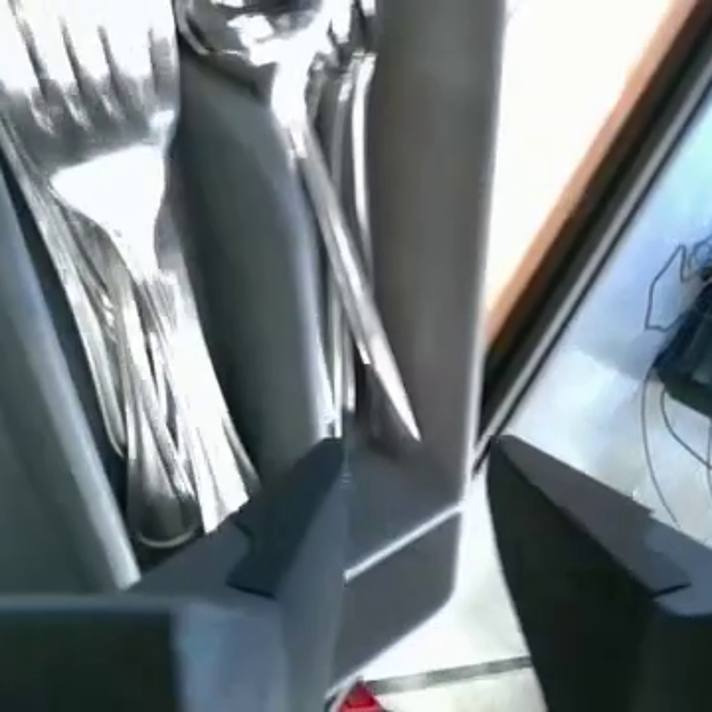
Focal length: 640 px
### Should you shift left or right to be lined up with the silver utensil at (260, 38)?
Left.

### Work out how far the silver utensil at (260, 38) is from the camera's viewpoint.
142 millimeters.

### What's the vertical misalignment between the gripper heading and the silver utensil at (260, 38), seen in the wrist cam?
Up by 72 millimeters.

